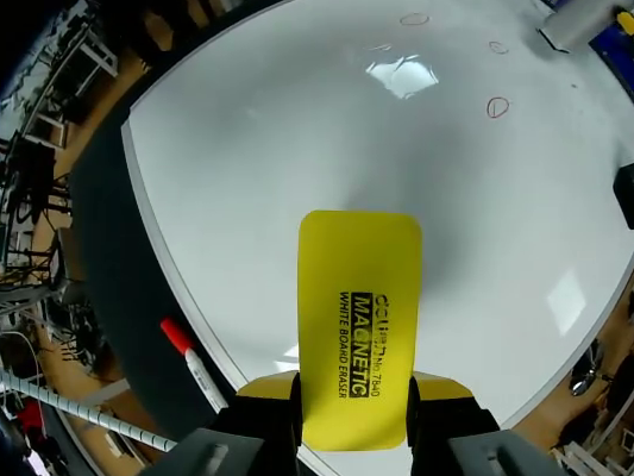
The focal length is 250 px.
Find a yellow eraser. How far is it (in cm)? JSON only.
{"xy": [361, 257], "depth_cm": 9.3}
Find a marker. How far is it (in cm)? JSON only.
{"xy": [175, 334], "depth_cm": 18.2}
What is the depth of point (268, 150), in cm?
18.6
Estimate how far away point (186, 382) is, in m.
0.187
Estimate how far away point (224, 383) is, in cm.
18.6
